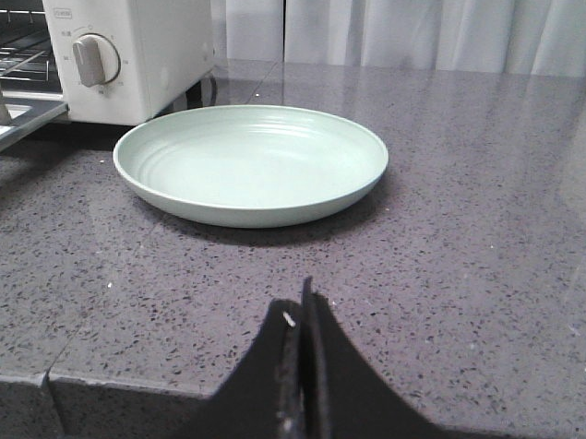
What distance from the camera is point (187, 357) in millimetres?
197

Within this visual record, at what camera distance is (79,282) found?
23.8 cm

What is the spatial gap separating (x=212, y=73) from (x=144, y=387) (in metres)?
0.537

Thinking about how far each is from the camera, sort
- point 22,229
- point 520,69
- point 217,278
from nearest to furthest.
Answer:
point 217,278 < point 22,229 < point 520,69

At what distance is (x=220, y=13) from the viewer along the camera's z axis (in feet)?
2.277

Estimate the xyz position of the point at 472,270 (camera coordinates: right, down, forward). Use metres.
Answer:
(0.101, 0.029, 0.257)

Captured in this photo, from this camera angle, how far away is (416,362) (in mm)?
199

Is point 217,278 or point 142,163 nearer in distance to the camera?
point 217,278

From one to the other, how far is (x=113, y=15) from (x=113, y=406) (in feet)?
0.868

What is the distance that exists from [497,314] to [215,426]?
0.198 meters

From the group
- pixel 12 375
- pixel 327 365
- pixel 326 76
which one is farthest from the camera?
pixel 326 76

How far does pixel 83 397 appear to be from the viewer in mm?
188

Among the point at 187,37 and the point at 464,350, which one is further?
the point at 187,37

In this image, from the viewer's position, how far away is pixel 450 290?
0.241m

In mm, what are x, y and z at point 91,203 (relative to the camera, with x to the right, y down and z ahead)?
(-137, -11, 311)

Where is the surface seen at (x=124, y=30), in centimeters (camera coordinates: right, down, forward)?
(-12.2, -13.6, 32.7)

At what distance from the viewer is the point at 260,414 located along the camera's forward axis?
68mm

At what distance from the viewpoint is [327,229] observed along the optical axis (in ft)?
0.954

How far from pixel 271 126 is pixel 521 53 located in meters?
0.477

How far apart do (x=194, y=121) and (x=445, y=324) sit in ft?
0.908

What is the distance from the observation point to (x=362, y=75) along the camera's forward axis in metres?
0.658

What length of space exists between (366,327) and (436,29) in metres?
0.594

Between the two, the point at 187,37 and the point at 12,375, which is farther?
the point at 187,37
